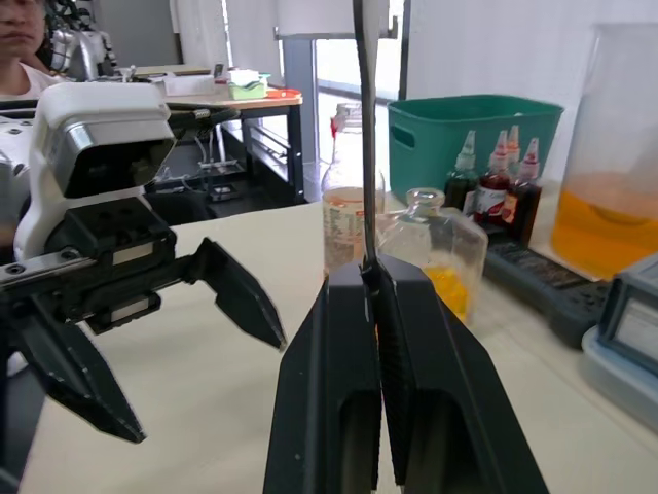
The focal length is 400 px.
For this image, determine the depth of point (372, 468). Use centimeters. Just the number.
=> 6.3
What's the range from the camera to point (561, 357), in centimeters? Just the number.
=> 35.5
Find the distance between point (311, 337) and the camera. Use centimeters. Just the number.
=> 6.9
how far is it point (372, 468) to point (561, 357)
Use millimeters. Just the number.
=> 360
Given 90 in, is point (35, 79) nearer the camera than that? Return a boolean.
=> True
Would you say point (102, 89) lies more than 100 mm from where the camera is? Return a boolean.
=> True
